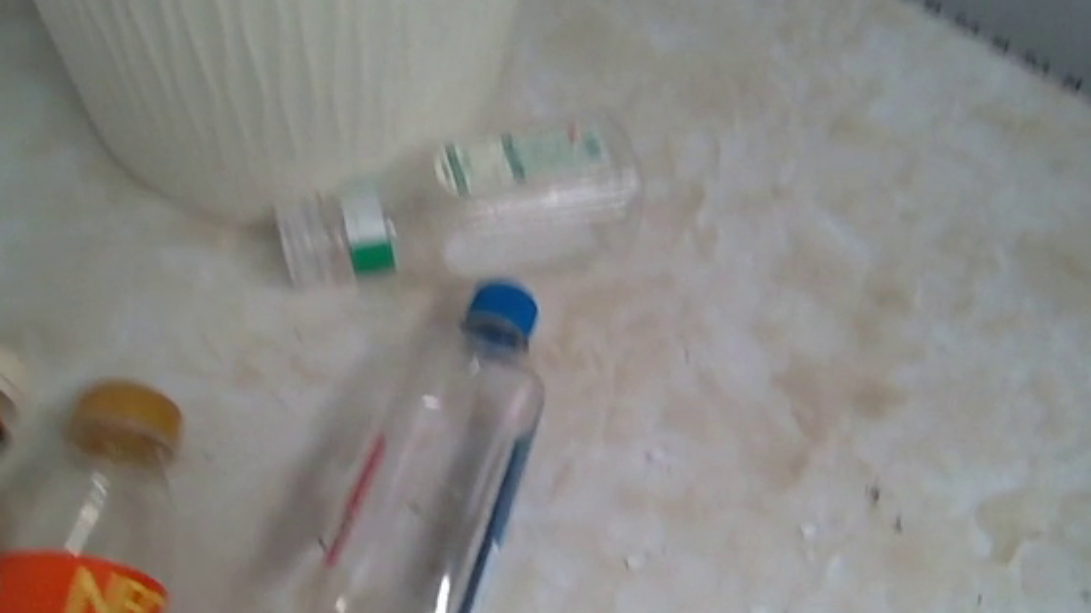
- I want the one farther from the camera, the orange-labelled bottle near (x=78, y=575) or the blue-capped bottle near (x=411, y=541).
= blue-capped bottle
